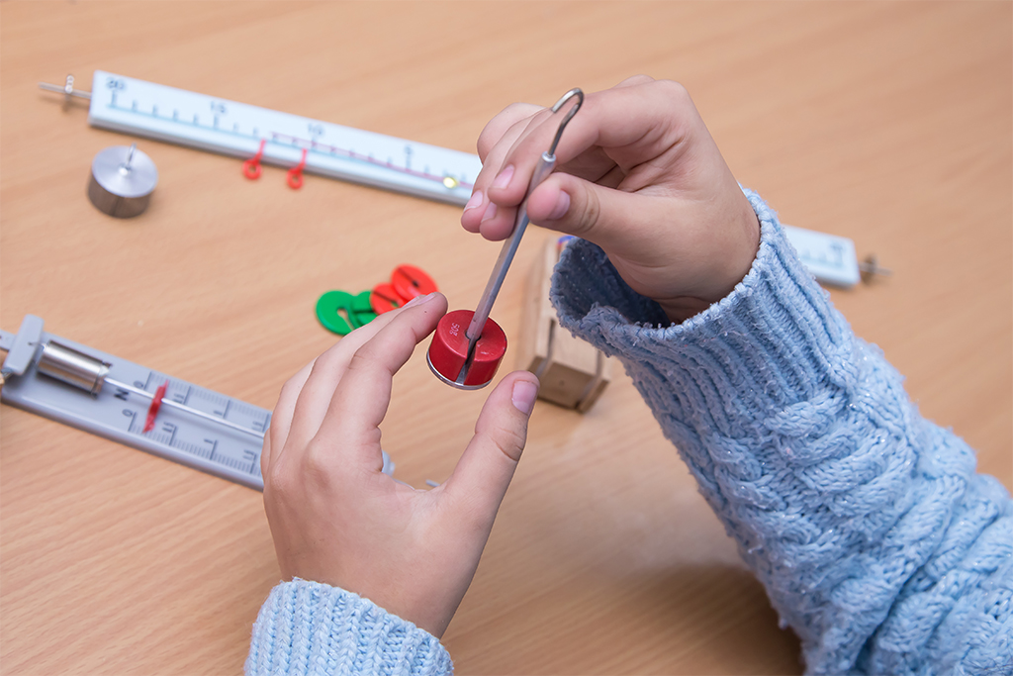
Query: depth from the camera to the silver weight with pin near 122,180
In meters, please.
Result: It's 0.496 m away.
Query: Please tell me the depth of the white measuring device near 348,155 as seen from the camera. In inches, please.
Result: The depth is 21.8 in.
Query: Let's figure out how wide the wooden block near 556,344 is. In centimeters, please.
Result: About 3.1 cm, judging by the image.
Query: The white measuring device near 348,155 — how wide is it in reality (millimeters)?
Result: Roughly 24 mm.
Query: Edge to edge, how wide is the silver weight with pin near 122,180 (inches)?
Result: Looks like 1.3 in.
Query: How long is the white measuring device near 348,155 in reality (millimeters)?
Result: close to 422 mm
